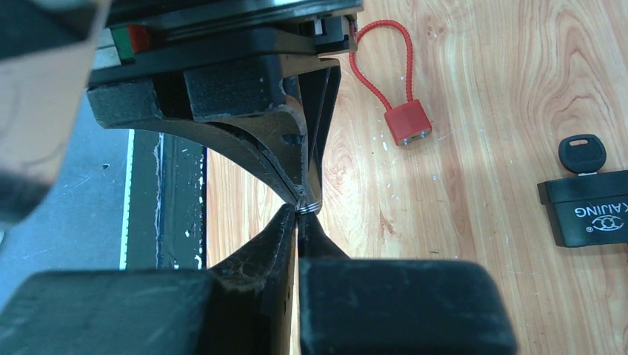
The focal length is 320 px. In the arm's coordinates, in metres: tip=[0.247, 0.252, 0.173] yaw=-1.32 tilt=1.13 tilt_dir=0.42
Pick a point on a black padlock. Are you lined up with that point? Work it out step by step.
Black padlock: pixel (585, 199)
Where the gripper would land if lowered vertically: (363, 231)
Offset right in the picture ≈ 0.161 m
Offset up in the picture ≈ 0.017 m
Picture right, in the arm's axes = (cos(yaw), sin(yaw)) = (cos(-1.32), sin(-1.32)) = (0.248, -0.969)
Picture up, in the arm's axes = (-sin(yaw), cos(yaw)) = (0.969, 0.248)
Move = offset right · picture right + offset up · picture up = 0.161 · (0.248, -0.969) + 0.017 · (0.969, 0.248) = (0.056, -0.152) m
Target = tip + move = (0.247, 0.252) + (0.056, -0.152) = (0.303, 0.100) m
Length of the move = √(0.056² + (-0.152)²) = 0.162 m
Lined up (within 0.02 m)? 0.162 ≥ 0.02, so no
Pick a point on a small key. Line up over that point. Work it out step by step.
Small key: pixel (583, 157)
Where the gripper would land if lowered vertically: (363, 231)
Offset right in the picture ≈ 0.167 m
Offset up in the picture ≈ 0.048 m
Picture right, in the arm's axes = (cos(yaw), sin(yaw)) = (cos(-1.32), sin(-1.32)) = (0.248, -0.969)
Picture up, in the arm's axes = (-sin(yaw), cos(yaw)) = (0.969, 0.248)
Move = offset right · picture right + offset up · picture up = 0.167 · (0.248, -0.969) + 0.048 · (0.969, 0.248) = (0.088, -0.150) m
Target = tip + move = (0.247, 0.252) + (0.088, -0.150) = (0.335, 0.102) m
Length of the move = √(0.088² + (-0.150)²) = 0.174 m
Lined up before the move (within 0.02 m)? 0.174 ≥ 0.02, so no
